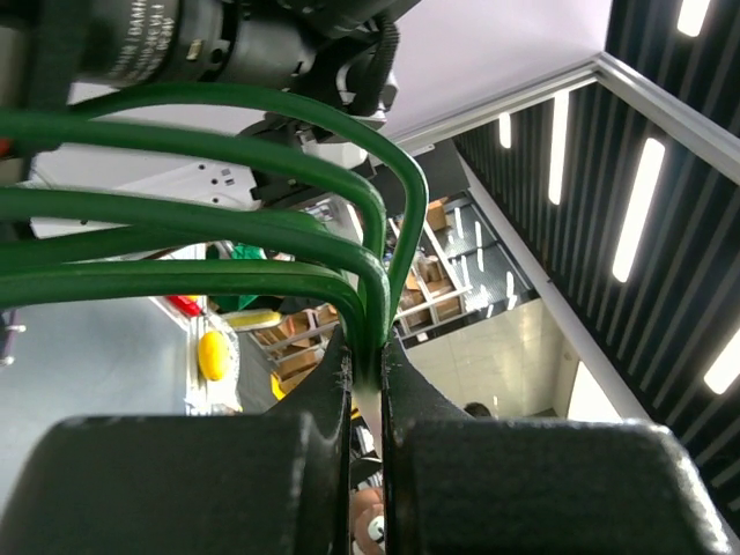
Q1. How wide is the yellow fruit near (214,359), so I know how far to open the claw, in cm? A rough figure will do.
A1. ~6 centimetres.

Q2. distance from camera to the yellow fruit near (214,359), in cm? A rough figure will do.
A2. ~94 centimetres.

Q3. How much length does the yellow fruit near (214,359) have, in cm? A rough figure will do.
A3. ~11 centimetres.

